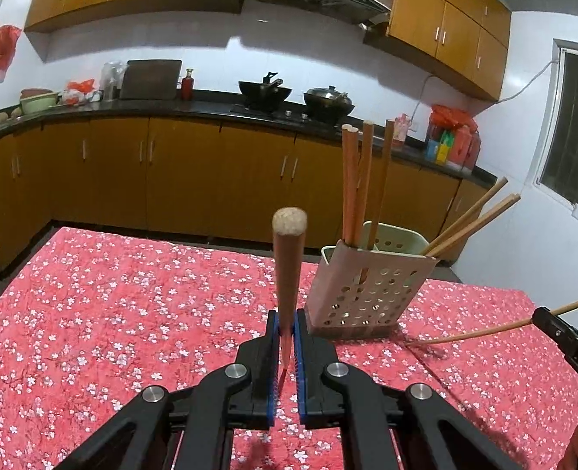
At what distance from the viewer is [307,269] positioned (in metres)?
0.443

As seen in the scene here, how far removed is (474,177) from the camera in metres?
1.661

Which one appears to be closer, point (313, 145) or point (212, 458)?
point (212, 458)

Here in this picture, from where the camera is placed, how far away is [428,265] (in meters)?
0.279

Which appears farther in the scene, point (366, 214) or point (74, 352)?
point (366, 214)

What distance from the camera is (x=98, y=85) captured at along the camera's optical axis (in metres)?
1.358

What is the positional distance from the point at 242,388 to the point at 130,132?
1444 mm

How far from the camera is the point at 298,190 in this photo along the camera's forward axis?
144.4 centimetres

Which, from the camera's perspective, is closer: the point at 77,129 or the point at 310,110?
the point at 77,129

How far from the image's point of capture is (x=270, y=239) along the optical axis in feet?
5.154

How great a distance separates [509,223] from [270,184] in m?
1.674

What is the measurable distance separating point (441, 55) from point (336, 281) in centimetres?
188.7

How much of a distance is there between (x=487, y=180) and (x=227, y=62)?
82.18 inches

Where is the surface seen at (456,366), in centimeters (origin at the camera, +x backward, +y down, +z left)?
(-30.8, 19.3, -25.4)

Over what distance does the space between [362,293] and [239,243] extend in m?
1.380

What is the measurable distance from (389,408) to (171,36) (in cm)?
207.2

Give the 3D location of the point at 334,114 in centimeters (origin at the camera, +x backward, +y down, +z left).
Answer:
(-147.6, -72.5, -27.0)

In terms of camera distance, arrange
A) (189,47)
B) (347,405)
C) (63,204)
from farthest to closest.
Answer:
(189,47) > (63,204) > (347,405)

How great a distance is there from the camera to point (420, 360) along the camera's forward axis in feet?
1.028

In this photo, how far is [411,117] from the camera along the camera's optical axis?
184.2cm

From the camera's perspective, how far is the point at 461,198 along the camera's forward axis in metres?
1.611

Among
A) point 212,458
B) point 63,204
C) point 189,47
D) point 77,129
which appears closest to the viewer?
point 212,458

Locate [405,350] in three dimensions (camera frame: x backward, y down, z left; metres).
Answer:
(-0.328, 0.161, -0.166)
